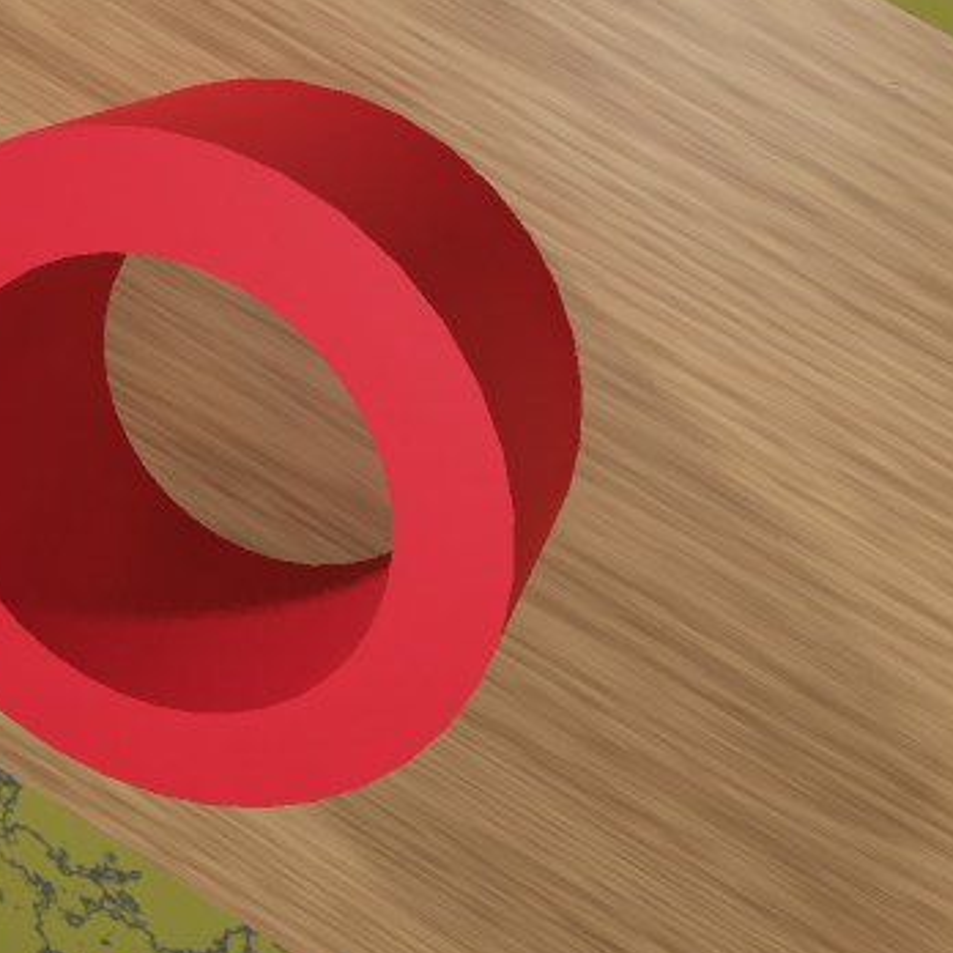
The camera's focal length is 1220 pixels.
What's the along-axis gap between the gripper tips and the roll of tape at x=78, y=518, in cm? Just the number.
12

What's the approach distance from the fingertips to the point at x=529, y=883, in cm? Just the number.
14

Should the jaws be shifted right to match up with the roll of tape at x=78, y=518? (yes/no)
No.

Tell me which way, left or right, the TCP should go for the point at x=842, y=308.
right

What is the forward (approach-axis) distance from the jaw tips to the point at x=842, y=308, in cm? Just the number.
10

